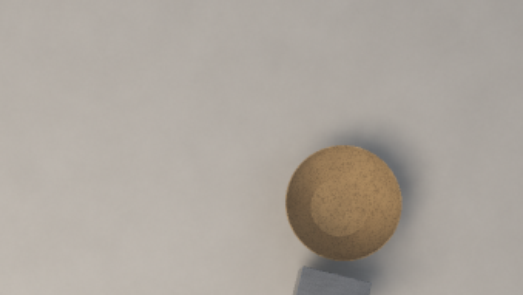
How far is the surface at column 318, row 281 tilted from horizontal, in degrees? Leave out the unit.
0
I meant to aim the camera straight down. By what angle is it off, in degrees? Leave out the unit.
10
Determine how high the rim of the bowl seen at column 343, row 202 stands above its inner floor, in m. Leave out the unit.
0.050
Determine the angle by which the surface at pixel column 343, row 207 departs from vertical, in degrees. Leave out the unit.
90
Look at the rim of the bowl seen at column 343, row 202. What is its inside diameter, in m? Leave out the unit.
0.140
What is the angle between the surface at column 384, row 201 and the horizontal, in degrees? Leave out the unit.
53
